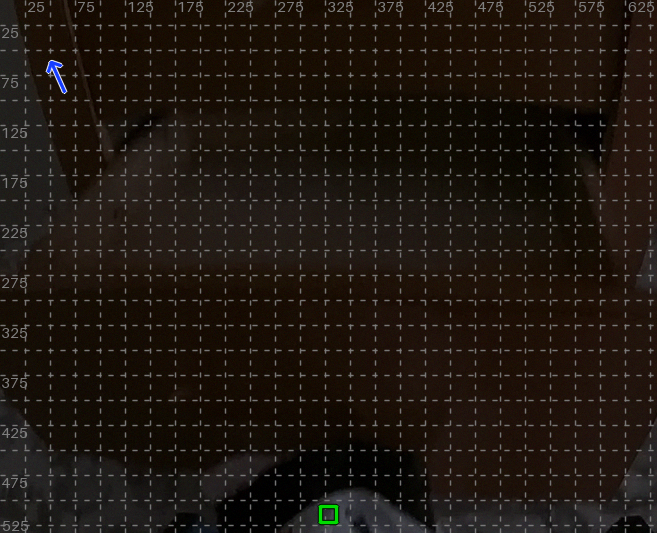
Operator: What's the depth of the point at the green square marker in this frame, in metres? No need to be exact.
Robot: Around 0.21 m.
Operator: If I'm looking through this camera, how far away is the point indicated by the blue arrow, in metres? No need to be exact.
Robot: Around 0.38 m.
